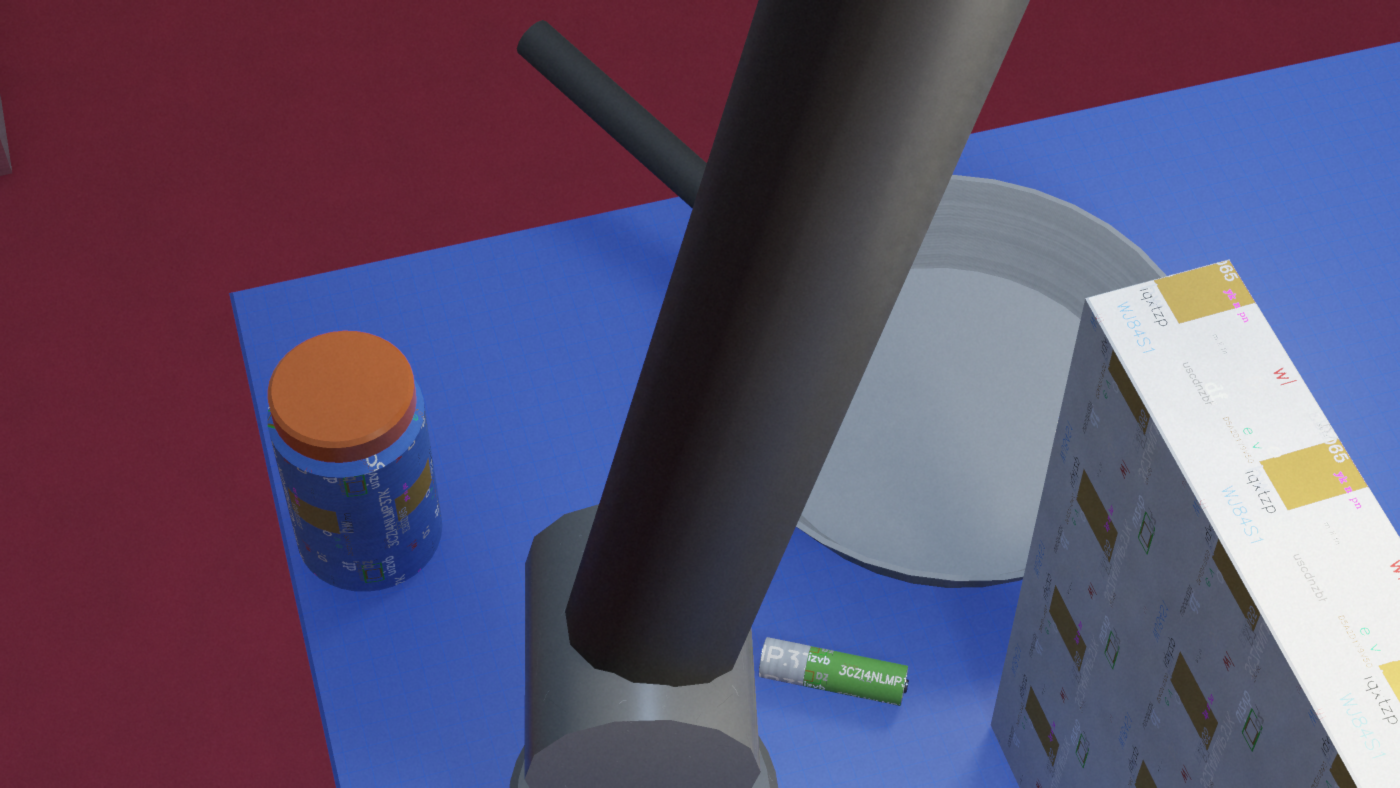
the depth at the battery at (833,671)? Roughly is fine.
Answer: 41 in
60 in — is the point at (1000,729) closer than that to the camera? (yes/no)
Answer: yes
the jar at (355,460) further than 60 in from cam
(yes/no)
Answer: no
